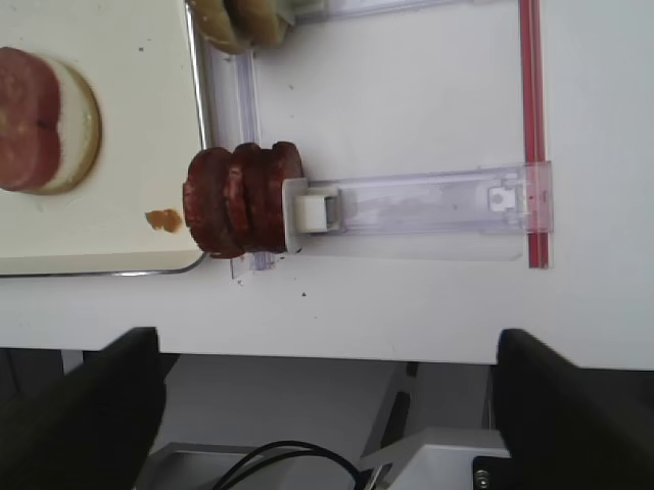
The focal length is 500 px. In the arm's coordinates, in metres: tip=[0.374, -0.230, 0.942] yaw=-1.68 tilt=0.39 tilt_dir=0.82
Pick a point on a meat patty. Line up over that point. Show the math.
Meat patty: at (31, 99)
Spot straight below the gripper: (425, 243)
Offset right in the picture ~ -0.242 m
Offset up in the picture ~ 0.083 m
Picture right, in the arm's axes = (cos(yaw), sin(yaw)) = (cos(-1.68), sin(-1.68)) = (-0.109, -0.994)
Picture up, in the arm's axes = (-sin(yaw), cos(yaw)) = (0.994, -0.109)
Move = offset right * picture right + offset up * picture up = -0.242 * (-0.109, -0.994) + 0.083 * (0.994, -0.109) = (0.109, 0.232) m
New position = tip + move = (0.374, -0.230) + (0.109, 0.232) = (0.483, 0.002) m
Distance to move = sqrt(0.109**2 + 0.232**2) = 0.256 m
Lined up to begin with (within 0.02 m)? 0.256 >= 0.02, so no
